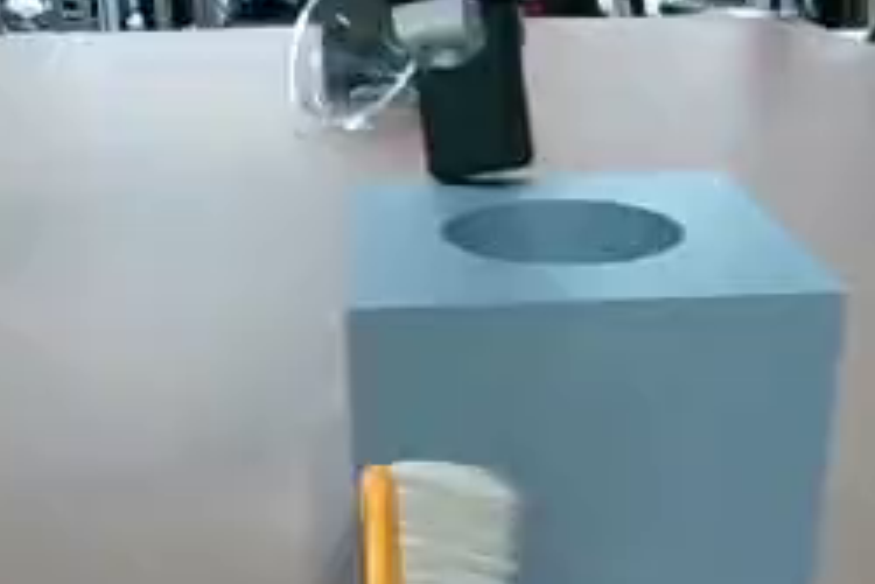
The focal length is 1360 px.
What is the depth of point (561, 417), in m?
0.24
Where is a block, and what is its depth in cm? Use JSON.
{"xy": [617, 340], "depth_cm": 23.5}
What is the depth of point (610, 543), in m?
0.25
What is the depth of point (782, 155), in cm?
72.8
